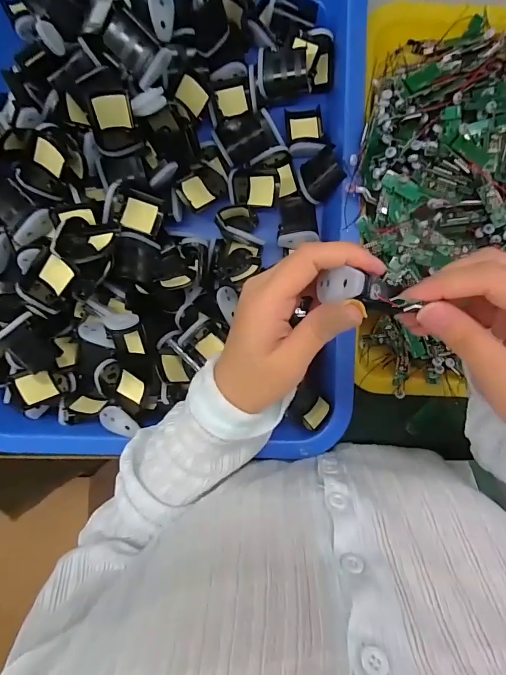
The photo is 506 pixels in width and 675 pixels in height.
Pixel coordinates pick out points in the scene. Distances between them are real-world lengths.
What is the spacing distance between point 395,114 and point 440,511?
0.299 meters

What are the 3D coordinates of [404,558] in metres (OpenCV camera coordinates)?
(0.081, 0.116, 0.201)

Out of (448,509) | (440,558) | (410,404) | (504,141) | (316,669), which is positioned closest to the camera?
(316,669)

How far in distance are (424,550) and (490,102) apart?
318 millimetres

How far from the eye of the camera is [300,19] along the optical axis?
321 mm

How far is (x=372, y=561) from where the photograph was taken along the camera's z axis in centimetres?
20.0

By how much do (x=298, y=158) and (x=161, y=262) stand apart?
0.497 feet

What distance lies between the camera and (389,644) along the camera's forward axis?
16.6cm

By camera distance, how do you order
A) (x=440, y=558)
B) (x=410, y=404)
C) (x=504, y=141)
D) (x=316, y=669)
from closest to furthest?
(x=316, y=669) < (x=440, y=558) < (x=504, y=141) < (x=410, y=404)

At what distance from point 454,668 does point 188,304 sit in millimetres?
281

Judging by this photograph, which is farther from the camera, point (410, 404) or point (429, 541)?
point (410, 404)

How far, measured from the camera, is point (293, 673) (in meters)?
0.163

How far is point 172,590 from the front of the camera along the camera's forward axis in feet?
0.702

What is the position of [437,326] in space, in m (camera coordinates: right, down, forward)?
(0.091, -0.006, 0.184)

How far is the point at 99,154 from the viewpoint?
0.321 meters

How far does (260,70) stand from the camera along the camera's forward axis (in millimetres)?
324

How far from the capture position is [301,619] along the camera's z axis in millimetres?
182

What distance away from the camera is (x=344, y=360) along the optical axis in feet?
1.078

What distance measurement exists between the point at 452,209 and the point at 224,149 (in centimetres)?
19.7

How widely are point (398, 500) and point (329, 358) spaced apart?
135mm

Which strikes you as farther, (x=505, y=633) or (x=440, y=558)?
(x=440, y=558)

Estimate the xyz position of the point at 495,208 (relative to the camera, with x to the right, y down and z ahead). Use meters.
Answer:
(0.190, -0.100, 0.289)

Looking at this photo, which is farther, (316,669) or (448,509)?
(448,509)
